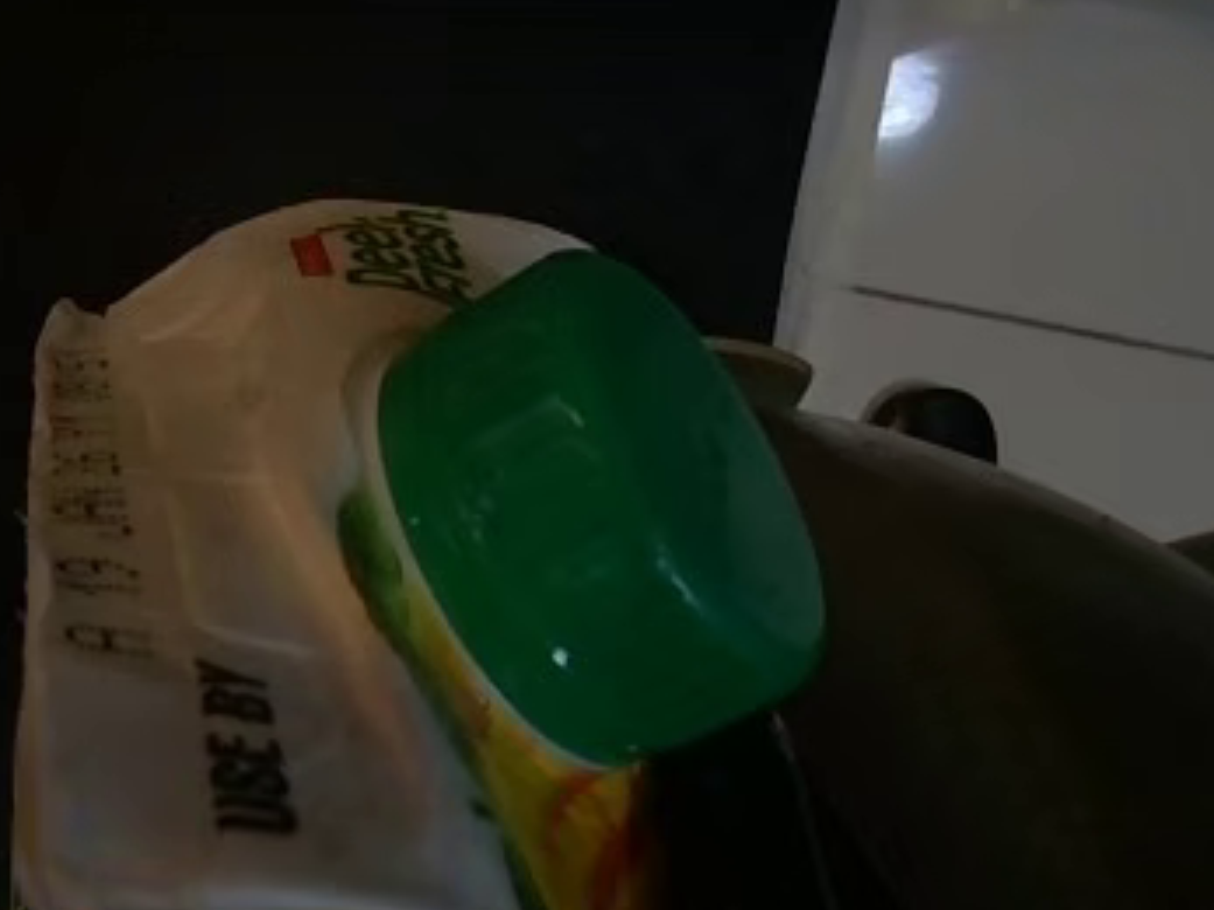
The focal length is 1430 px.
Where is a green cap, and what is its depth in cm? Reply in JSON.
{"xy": [579, 512], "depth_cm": 6.7}
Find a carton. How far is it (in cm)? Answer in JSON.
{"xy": [278, 729], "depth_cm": 6.7}
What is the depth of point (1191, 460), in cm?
61.7
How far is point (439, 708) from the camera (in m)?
0.07
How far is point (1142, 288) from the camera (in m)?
0.60
